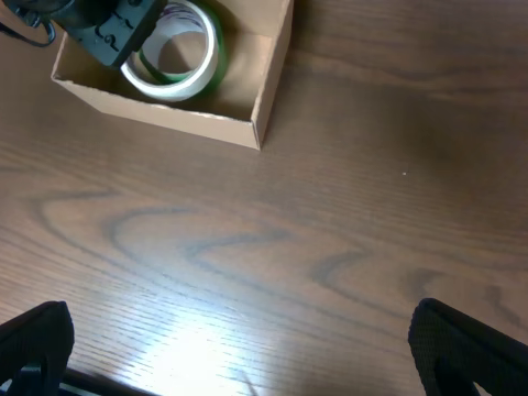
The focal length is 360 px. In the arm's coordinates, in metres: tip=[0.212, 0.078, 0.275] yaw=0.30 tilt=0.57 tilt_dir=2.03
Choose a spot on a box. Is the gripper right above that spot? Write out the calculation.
Box: at (231, 120)
Spot straight below the gripper: (268, 265)
Error right in the picture ~ -0.027 m
Error up in the picture ~ 0.126 m
Picture right, in the arm's axes = (cos(yaw), sin(yaw)) = (cos(0.30), sin(0.30)) = (0.955, 0.296)
Picture up, in the arm's axes = (-sin(yaw), cos(yaw)) = (-0.296, 0.955)
Move = error right * picture right + error up * picture up = -0.027 * (0.955, 0.296) + 0.126 * (-0.296, 0.955) = (-0.063, 0.112) m
New position = tip + move = (0.212, 0.078) + (-0.063, 0.112) = (0.149, 0.190) m
Distance to move = sqrt((-0.063)**2 + 0.112**2) = 0.129 m
Lined up (within 0.02 m)? 0.129 >= 0.02, so no
